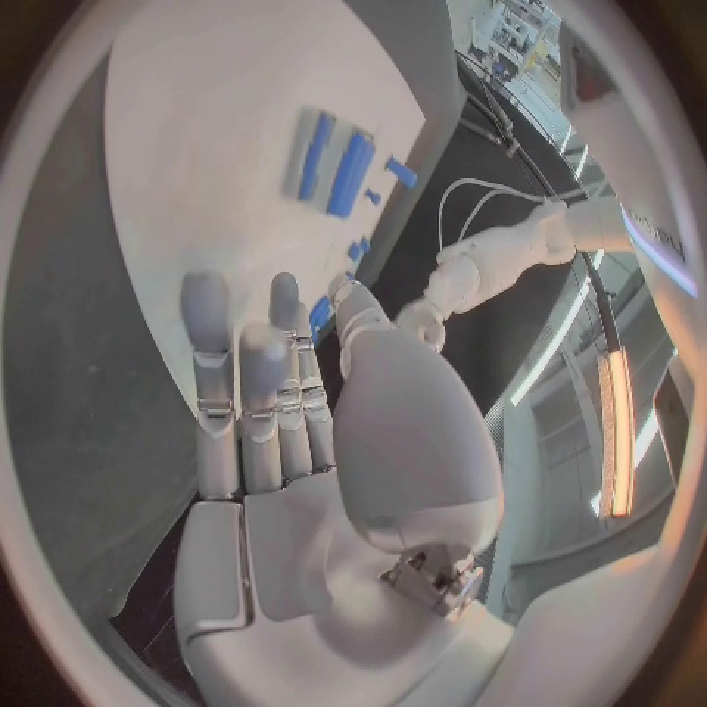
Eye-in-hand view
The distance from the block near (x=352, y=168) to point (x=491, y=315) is 37 inches.
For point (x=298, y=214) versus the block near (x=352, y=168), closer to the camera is the block near (x=352, y=168).
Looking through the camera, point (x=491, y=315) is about 31 inches away.
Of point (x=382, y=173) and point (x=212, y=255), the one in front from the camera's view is point (x=212, y=255).
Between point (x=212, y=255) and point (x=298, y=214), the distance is 3 inches.
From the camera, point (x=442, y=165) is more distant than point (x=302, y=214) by 15 inches.
